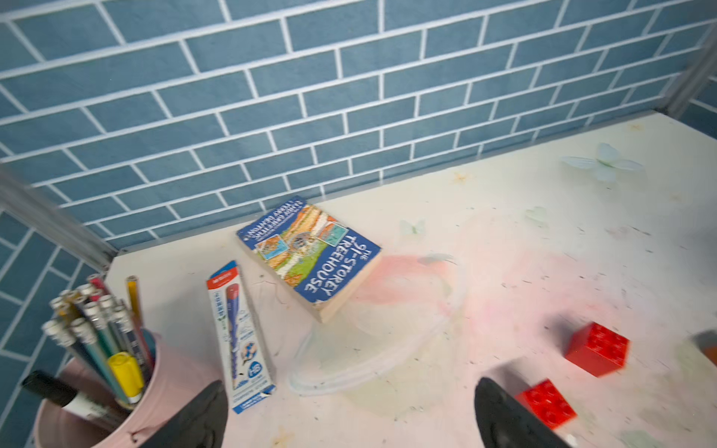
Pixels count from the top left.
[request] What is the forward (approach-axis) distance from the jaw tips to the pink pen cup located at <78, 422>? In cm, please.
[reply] The fingertips would draw level with the pink pen cup located at <78, 422> after a forward move of 6.7 cm.
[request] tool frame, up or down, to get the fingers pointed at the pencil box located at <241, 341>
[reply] For pointing at the pencil box located at <241, 341>, the required vertical shift in the tool frame is down.
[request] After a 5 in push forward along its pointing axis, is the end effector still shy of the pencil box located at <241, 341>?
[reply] yes
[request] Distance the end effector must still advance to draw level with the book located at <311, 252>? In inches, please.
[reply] Along where the gripper points, the separation between its tips and the book located at <311, 252> is 10.3 in.
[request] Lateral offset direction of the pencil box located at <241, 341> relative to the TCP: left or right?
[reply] To line up with the pencil box located at <241, 341>, the gripper must shift left.
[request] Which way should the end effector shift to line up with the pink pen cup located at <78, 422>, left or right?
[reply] To center on the pink pen cup located at <78, 422>, the arm must translate left.
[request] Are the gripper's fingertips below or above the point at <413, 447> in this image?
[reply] In the image, the gripper's fingertips are above the point at <413, 447>.
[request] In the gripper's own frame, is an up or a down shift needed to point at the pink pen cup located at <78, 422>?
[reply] For pointing at the pink pen cup located at <78, 422>, the required vertical shift in the gripper's frame is down.
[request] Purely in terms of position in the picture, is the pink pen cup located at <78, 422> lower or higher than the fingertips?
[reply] The pink pen cup located at <78, 422> is lower in the picture.
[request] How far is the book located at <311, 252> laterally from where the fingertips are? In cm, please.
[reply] Lining my fingers up with the book located at <311, 252> takes a sideways move of 5.8 cm to the left.
